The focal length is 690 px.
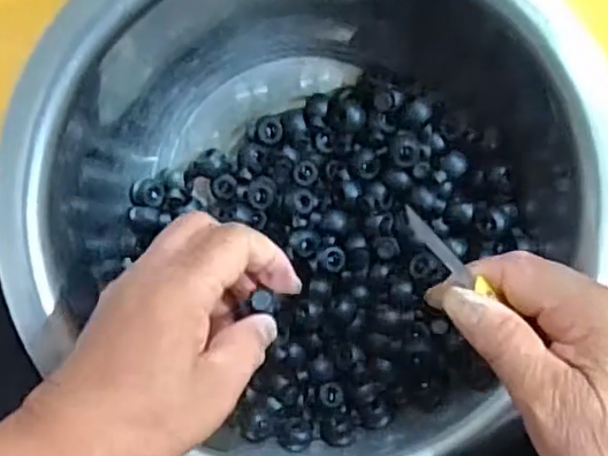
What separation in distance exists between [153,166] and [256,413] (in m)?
0.15

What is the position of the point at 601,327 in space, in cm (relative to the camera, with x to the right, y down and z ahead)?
(11.4, 3.8, 26.2)

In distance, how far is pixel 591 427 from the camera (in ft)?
0.84

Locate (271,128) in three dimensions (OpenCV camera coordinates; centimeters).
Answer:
(-1.9, -5.6, 39.1)

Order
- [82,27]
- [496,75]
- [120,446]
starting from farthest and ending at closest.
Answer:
[496,75], [82,27], [120,446]

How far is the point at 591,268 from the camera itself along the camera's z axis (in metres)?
0.34

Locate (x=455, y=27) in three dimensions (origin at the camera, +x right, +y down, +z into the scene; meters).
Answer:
(0.081, -0.107, 0.371)

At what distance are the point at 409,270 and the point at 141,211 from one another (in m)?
0.15

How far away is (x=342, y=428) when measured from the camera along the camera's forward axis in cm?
37.1

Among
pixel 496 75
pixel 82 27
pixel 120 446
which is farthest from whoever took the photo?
pixel 496 75

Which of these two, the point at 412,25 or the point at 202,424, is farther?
the point at 412,25

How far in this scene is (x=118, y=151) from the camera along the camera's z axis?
378 millimetres

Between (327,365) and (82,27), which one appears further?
(327,365)

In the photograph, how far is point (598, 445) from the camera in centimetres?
25.3

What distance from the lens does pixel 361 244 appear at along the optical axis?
39.1 cm

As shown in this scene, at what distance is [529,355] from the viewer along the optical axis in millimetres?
270

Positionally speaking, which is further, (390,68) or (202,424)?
(390,68)

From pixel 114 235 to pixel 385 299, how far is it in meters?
0.16

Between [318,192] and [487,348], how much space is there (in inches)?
6.10

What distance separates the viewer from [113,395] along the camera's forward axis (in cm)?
26.4

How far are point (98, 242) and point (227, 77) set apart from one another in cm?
11.8

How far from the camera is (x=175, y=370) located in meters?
0.27
